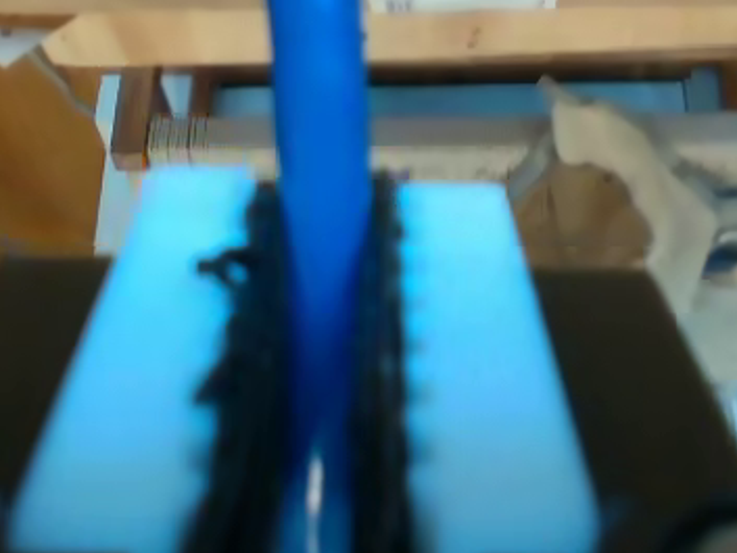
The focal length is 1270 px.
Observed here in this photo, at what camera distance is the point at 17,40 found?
55.6cm

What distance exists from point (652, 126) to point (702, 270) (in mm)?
187

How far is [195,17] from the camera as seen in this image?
0.664m

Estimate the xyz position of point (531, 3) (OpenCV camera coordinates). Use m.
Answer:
(0.064, -0.108, 0.497)

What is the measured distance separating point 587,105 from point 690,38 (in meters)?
0.825

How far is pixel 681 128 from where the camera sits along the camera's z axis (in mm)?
1485

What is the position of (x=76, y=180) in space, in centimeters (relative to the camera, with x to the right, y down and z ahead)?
(-56.4, -18.5, 244.5)

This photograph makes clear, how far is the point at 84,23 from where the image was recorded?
2.208 feet

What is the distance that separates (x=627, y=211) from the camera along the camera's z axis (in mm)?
1542

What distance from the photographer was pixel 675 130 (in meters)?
1.483

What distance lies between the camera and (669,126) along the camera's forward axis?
4.873 feet

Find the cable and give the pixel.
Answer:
(305,26)

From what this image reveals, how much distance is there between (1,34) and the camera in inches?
21.82

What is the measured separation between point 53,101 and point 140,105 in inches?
28.16
